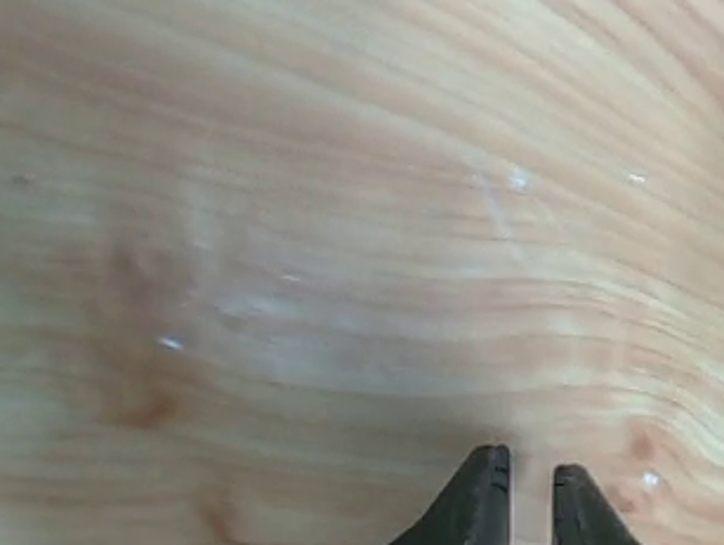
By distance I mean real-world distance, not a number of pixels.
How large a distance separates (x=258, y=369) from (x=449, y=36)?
0.058 meters

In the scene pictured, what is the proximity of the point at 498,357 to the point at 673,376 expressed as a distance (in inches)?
1.56

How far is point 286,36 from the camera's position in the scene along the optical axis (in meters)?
0.134

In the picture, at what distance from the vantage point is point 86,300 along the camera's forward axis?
12.6 centimetres

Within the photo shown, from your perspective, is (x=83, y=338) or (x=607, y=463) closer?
(x=83, y=338)

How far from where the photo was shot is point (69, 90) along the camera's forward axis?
0.124 m

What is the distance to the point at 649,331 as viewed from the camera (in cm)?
16.4

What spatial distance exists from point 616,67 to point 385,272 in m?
0.055

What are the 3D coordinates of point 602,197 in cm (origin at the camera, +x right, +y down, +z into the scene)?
(4.2, -1.3, 15.8)

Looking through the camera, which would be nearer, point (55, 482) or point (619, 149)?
point (55, 482)

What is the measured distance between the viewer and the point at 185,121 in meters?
0.130

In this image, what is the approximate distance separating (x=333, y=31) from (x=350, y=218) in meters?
0.026

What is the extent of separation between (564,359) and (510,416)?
0.047ft

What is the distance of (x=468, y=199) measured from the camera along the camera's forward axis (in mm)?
147

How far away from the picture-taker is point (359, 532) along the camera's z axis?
5.63 inches

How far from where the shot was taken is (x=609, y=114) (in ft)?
0.516

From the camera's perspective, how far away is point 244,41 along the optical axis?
5.20 inches

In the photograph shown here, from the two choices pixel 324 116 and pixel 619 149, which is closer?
pixel 324 116

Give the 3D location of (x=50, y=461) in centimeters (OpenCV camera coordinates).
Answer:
(-4.0, 2.5, 12.5)

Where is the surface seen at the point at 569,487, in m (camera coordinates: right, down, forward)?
(0.029, 0.030, 0.124)
